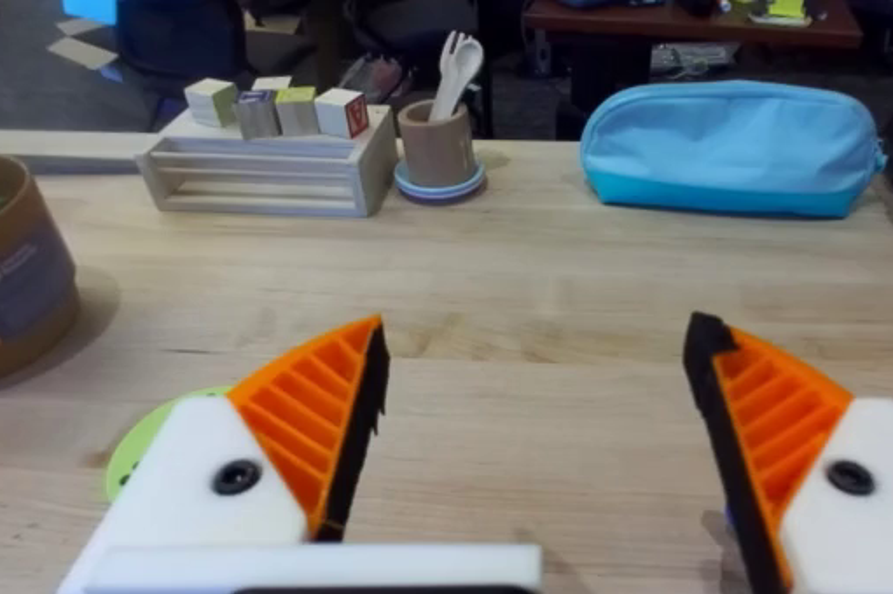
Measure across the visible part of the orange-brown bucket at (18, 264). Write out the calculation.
True span ≈ 12.7 cm
Edges: (20, 163), (20, 366)
Apparent span = 366 - 163 = 203 px
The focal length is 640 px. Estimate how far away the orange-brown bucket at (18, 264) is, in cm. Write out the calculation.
Distance = focal length × true span / apparent span = 640 × 12.7 / 203 = 40.0 cm
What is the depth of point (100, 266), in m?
0.482
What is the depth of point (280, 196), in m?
0.538
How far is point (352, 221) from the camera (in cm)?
52.8
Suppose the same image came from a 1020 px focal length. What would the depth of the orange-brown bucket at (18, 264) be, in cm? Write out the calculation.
Distance = focal length × true span / apparent span = 1020 × 12.7 / 203 = 63.8 cm
